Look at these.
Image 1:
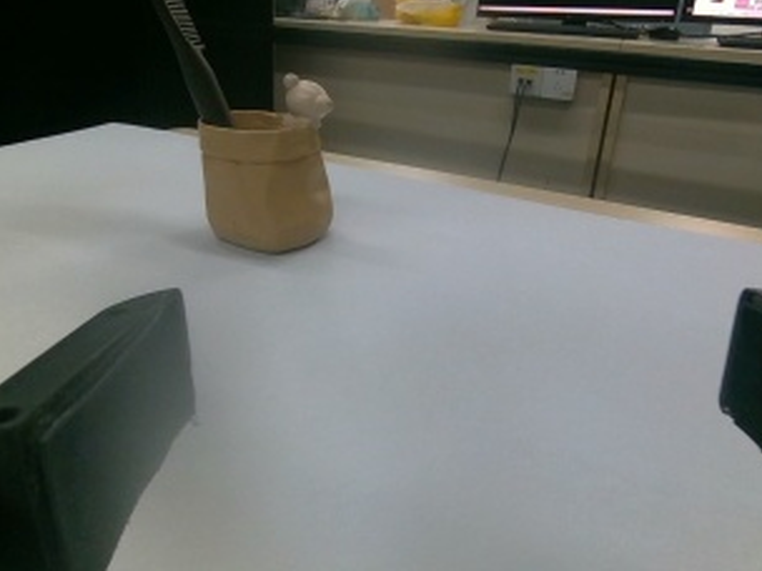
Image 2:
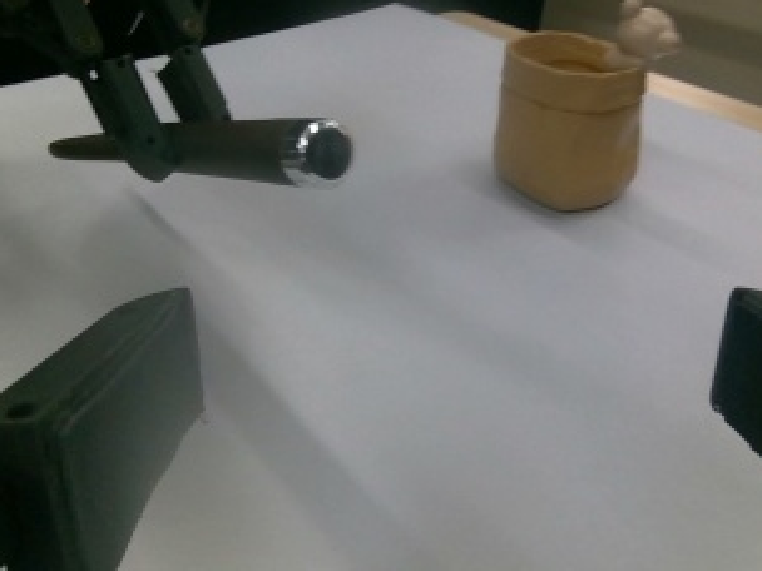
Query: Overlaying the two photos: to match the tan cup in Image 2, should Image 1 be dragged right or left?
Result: right
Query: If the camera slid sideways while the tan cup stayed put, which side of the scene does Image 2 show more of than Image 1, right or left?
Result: left
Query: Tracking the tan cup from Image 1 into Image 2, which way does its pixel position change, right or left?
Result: right
